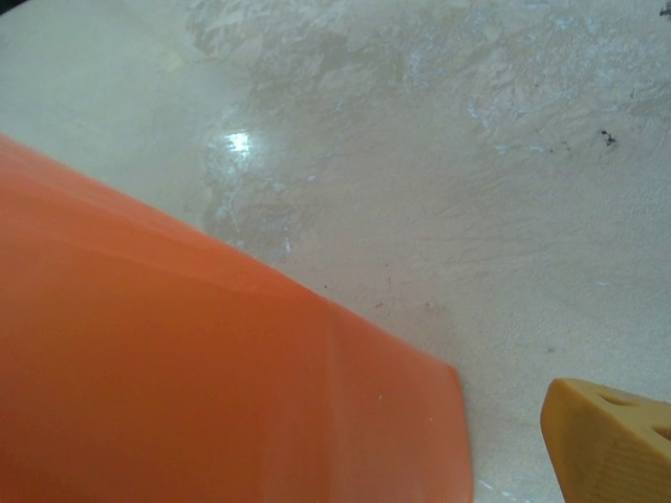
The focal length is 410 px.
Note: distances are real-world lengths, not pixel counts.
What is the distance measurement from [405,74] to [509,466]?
0.223m

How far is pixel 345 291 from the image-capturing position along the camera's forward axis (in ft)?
0.784

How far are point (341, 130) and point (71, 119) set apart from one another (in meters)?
0.307

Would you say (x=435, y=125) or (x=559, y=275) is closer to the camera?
(x=559, y=275)

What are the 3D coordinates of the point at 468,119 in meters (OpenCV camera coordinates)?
(0.076, -0.073, 0.233)

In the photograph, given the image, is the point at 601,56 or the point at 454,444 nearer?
the point at 454,444

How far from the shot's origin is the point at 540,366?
0.620 ft

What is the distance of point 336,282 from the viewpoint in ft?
0.798

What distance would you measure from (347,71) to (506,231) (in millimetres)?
152

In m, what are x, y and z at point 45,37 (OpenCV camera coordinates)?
(-0.335, -0.247, 0.477)

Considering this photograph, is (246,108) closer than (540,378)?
No

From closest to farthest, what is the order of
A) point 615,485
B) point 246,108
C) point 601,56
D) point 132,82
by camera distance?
point 615,485 < point 601,56 < point 246,108 < point 132,82

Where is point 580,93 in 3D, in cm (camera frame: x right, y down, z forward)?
(12.7, -8.0, 21.0)

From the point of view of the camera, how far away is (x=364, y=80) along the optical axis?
270 millimetres

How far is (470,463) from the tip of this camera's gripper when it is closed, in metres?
0.133

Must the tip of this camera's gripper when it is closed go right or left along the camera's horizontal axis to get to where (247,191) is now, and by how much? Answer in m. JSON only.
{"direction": "left", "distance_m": 0.060}

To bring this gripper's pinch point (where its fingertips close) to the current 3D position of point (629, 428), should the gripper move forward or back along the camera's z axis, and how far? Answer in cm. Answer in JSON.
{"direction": "back", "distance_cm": 2.6}

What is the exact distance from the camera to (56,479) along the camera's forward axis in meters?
0.060

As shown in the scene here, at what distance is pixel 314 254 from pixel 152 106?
22.1 centimetres

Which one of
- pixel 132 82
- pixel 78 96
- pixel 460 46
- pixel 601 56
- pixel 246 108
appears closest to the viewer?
pixel 601 56

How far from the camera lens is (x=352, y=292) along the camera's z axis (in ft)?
0.777

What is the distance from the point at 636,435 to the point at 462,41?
0.239m

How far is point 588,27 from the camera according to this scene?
21.7 centimetres

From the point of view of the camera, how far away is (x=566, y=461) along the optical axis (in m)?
0.084

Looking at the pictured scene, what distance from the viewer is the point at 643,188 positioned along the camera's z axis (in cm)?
18.9

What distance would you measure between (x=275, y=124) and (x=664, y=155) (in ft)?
0.738

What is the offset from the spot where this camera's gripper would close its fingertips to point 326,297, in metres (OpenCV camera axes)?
(-0.005, -0.005, 0.150)
